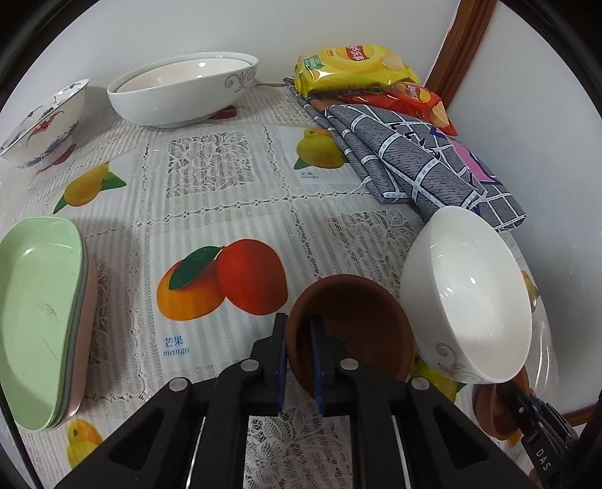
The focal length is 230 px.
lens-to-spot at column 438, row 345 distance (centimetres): 9.3
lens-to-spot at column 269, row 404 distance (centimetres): 6.4
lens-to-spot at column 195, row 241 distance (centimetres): 14.6
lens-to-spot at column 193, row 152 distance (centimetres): 18.6
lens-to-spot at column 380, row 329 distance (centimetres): 12.1
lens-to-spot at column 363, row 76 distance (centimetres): 23.7
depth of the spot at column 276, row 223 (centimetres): 16.5
